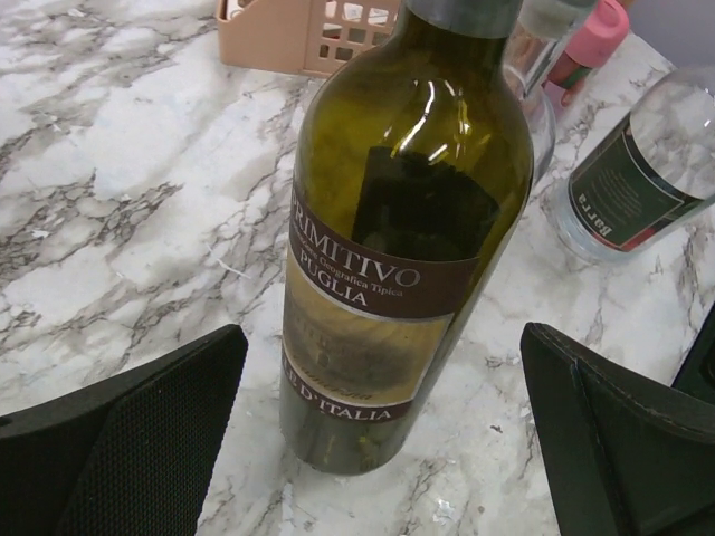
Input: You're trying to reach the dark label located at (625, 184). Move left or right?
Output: right
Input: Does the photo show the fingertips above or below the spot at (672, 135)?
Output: below
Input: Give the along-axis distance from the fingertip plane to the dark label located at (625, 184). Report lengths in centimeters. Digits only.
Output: 19.0
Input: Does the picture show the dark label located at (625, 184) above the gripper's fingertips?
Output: yes
